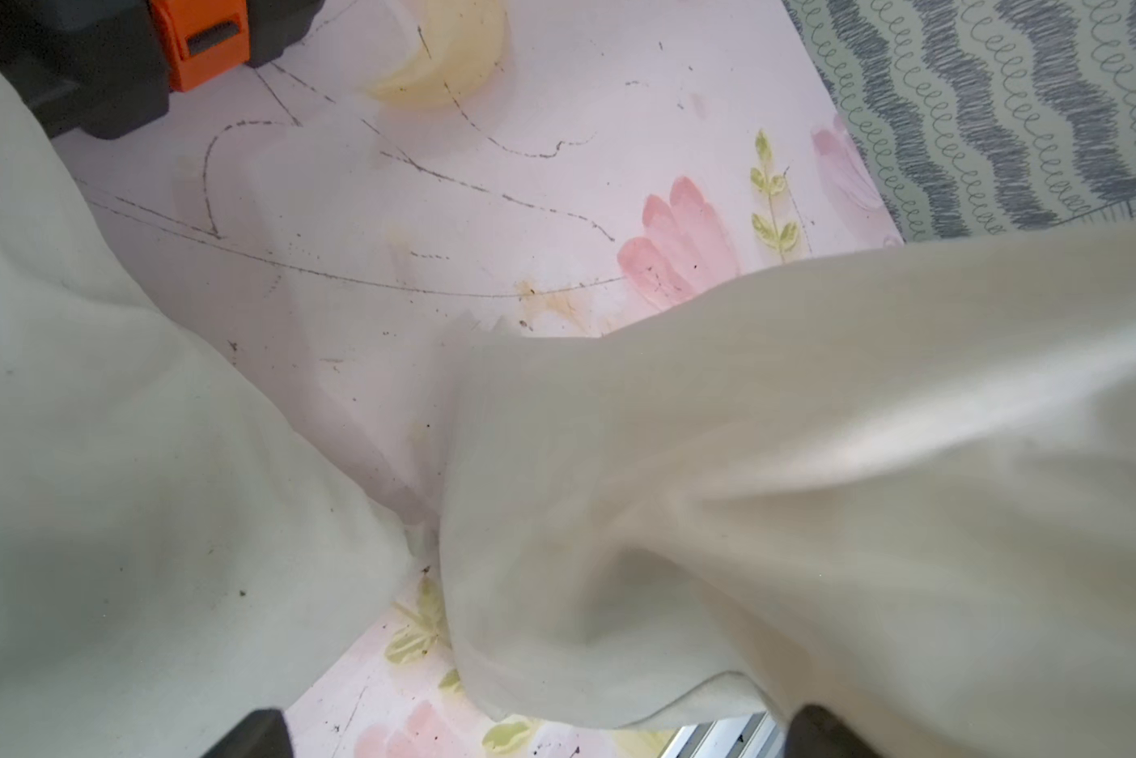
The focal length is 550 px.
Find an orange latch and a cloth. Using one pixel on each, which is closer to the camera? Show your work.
Orange latch: pixel (199, 14), depth ~ 21.6 cm
Cloth: pixel (74, 561), depth ~ 14.1 cm
Compare the depths: 14.1 < 21.6
Answer: cloth
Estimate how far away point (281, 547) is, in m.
0.185
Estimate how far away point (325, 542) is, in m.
0.198
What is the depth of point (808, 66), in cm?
48.5
